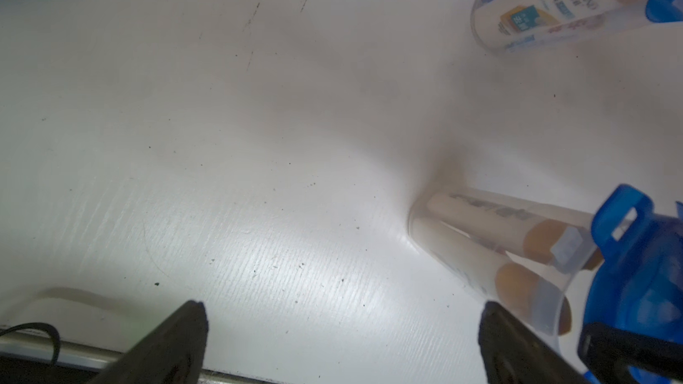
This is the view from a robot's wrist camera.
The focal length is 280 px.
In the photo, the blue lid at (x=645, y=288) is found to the right of the gripper.
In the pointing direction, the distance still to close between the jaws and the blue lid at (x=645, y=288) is 2 cm.
